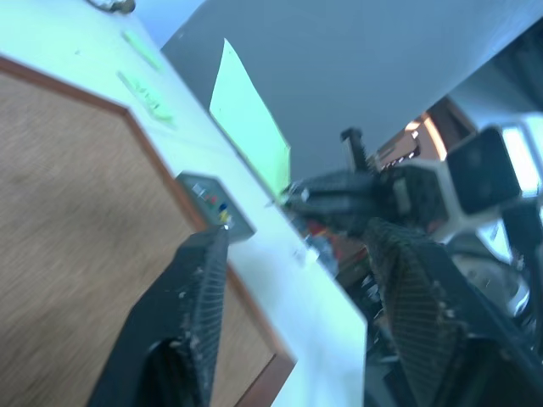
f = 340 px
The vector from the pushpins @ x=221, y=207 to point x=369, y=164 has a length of 21.2 centimetres.
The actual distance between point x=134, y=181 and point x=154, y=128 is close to 16.5 centimetres.
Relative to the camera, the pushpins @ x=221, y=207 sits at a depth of 40.0 centimetres.
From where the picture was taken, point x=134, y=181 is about 26.3 centimetres away.
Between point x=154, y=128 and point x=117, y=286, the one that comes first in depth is point x=117, y=286.
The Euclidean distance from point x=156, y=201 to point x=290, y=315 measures 19.4 centimetres.
